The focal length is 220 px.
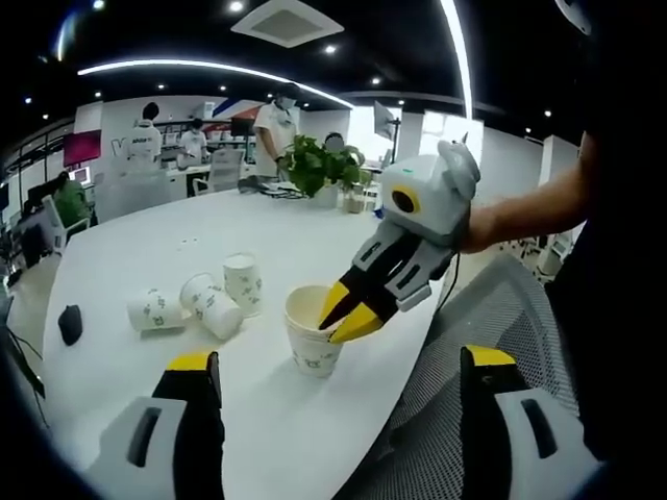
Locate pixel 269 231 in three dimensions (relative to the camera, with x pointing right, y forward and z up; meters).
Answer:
(-0.208, 0.640, 0.054)

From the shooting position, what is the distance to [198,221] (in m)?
0.67

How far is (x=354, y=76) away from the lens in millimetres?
3818

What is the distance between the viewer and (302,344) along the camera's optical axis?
0.662 ft

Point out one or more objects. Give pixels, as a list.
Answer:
- white desk (136, 245)

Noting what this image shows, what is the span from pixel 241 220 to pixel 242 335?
0.53m

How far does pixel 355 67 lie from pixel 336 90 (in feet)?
4.71

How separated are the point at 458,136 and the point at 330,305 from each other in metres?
5.94

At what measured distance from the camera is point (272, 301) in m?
0.36

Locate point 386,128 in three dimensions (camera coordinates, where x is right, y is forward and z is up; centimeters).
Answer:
(51.9, 211.2, 132.0)

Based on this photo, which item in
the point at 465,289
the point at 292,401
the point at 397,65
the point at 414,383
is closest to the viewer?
the point at 292,401

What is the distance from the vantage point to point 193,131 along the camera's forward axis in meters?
3.00

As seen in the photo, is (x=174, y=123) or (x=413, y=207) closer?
(x=413, y=207)

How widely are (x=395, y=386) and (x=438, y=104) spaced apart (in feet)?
19.79

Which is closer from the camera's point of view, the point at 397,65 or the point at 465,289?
the point at 465,289

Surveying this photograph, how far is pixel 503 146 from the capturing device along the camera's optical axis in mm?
3765

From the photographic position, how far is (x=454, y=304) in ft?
1.13

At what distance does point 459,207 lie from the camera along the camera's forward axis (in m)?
0.16
